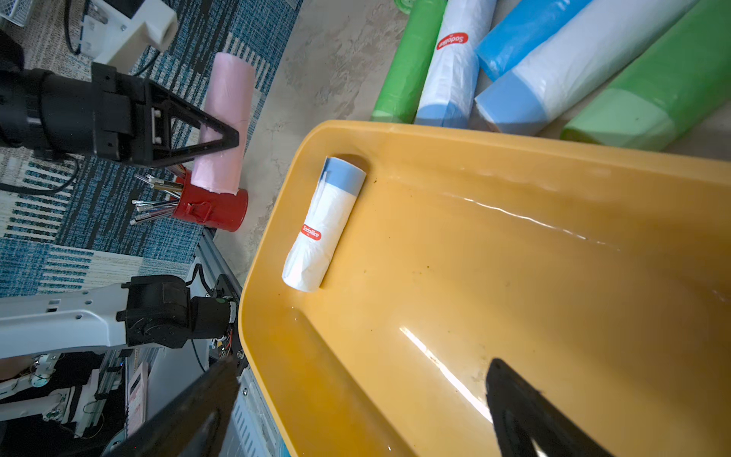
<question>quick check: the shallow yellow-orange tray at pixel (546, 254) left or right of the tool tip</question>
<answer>right</answer>
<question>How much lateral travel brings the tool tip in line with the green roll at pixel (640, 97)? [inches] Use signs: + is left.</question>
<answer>-5.8</answer>
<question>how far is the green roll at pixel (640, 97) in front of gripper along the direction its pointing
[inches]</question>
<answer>3.5</answer>
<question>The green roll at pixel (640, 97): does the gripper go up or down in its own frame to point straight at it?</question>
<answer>up</answer>
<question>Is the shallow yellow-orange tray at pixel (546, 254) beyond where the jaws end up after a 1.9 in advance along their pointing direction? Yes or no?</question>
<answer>Yes</answer>
